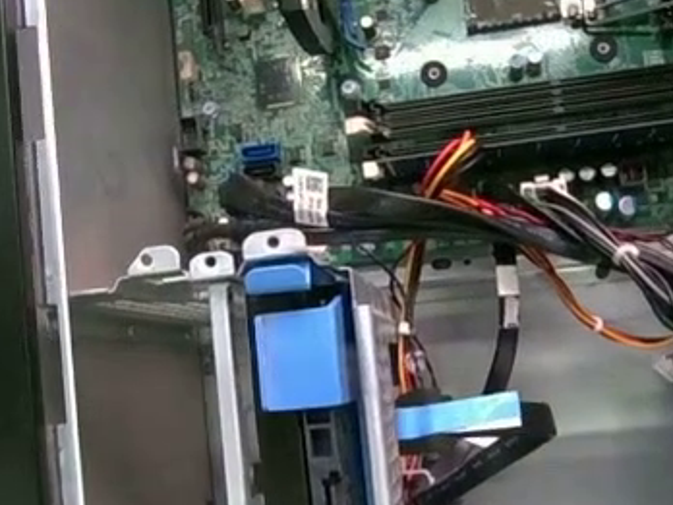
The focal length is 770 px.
### Which object has the greater depth, the point at 180,331 or the disk at 300,355?
the point at 180,331

### Please report the distance between the lens and the point at 658,469. Give it in centimeters. Round it. Write numbers in words.
thirty-three centimetres

### Give me the depth of the point at 542,76. Give it in centimeters. Round it. Write numbers in words.
thirty-four centimetres

### Give me the range from the camera to the point at 445,86. Give it in centimeters. Round it. Write numbers in words.
thirty-five centimetres

### Say the depth of the point at 130,120. Give it in centimeters. Round it. Write numbers in words.
thirty-two centimetres

### please estimate depth for the point at 592,151
Give it in centimeters. Round it. Write numbers in words.
thirty-two centimetres

### The point at 275,39 is how far from the camera? Give it in centimeters. Round it. Write numbers in words.
thirty-seven centimetres

